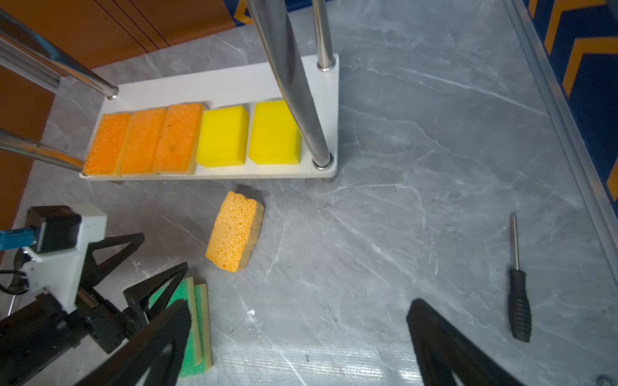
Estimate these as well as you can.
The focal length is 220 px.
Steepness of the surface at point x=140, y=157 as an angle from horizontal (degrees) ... 1 deg
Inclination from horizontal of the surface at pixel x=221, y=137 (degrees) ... 1 deg
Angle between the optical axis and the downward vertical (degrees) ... 19 deg
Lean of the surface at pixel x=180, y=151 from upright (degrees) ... 89 deg
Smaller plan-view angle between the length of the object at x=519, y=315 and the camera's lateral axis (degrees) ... 82 deg
